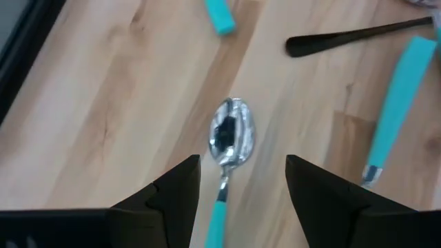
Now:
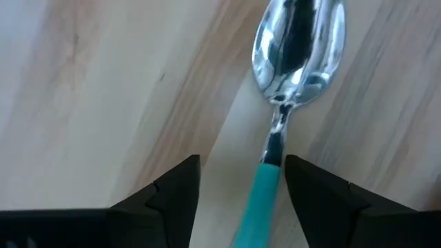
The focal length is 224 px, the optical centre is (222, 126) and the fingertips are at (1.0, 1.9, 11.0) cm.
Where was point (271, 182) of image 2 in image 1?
[222, 212]
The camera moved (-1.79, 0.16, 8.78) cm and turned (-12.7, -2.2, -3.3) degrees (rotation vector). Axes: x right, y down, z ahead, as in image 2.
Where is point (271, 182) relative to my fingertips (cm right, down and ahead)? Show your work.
In image 1: (222, 212)
Lens distortion: small
Without the rotation = (222, 212) rotated by (12.7, 2.2, 3.3) degrees = (227, 159)
Disparity in x = 227 - 271 = -44 px
Pixels from centre = 227 - 222 = 5 px
Depth = (focal length · move right - pixels from centre · move ahead) / disparity = (224 · (-1.79) - 5 · 8.78) / (-44) = (-400.96 - 43.9) / (-44) = -444.86 / (-44) = 10.1 cm
Right of the camera = (x - centre x) · depth / focal length = (271 - 222) · 10.1 / 224 = 2.2 cm
Down from the camera = (y - centre y) · depth / focal length = (182 - 126) · 10.1 / 224 = 2.5 cm
Offset = (right, down, depth) - fingertips = (2.2, 2.5, 10.1) - (1.0, 1.9, 11.0) = (1.2, 0.6, -0.9) cm
Between the fingers? yes
